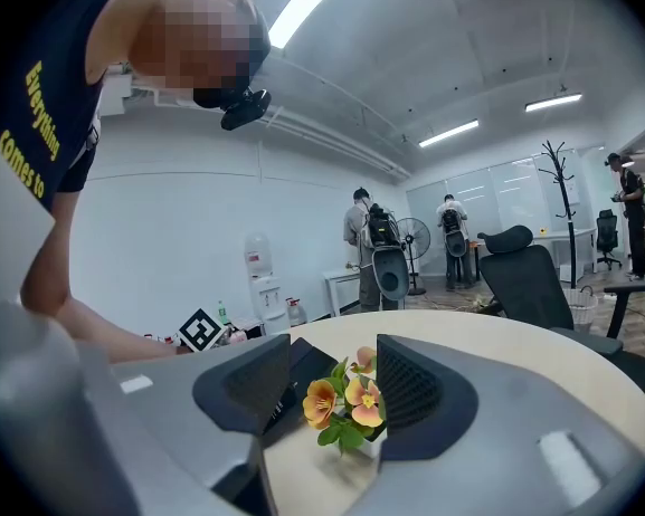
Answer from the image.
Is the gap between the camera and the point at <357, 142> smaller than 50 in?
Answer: No
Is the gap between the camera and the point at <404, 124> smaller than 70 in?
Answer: No
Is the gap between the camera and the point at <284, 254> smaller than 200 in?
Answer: Yes
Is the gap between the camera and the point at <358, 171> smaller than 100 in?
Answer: No
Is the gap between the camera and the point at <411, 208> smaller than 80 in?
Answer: No
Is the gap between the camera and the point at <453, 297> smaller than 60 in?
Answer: No
